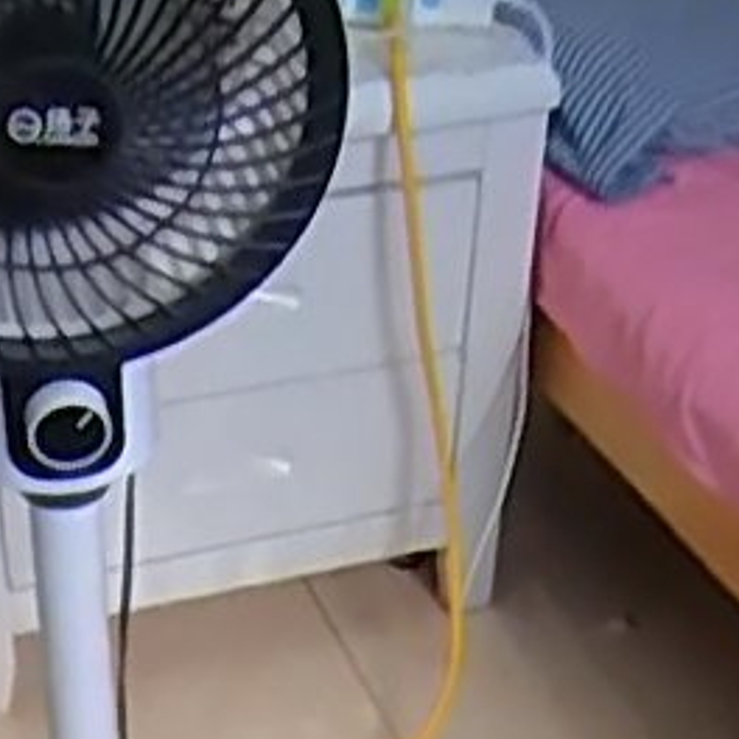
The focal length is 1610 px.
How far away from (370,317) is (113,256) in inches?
21.69

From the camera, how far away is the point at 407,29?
115.4cm

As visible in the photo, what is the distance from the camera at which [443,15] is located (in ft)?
3.81

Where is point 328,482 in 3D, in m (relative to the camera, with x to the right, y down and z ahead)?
(-0.031, 0.086, 1.223)

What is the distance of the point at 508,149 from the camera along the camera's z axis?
1.15 meters

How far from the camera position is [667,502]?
1.10 meters

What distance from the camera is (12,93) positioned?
0.58 meters

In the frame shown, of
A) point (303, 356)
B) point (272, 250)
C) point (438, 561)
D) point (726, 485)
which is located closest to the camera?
point (272, 250)

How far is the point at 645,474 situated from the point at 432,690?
29.0 cm

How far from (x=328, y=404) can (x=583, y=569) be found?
33.2cm

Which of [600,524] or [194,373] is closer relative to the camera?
[194,373]

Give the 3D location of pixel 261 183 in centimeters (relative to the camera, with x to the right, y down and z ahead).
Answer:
(-4.3, -7.4, 64.6)

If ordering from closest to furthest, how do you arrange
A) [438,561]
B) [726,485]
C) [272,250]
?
[272,250], [726,485], [438,561]

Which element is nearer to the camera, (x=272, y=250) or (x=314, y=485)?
(x=272, y=250)

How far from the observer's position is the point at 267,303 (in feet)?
3.77

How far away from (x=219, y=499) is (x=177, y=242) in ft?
1.97

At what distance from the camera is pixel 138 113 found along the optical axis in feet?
2.03

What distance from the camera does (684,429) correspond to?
1041 millimetres

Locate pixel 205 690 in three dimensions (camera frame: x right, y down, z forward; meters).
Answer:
(-0.137, 0.268, 1.330)

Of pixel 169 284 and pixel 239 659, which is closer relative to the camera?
pixel 169 284

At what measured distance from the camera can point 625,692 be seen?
1.33 meters

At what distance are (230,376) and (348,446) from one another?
0.11 meters

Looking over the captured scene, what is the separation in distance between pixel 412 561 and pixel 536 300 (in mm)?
266
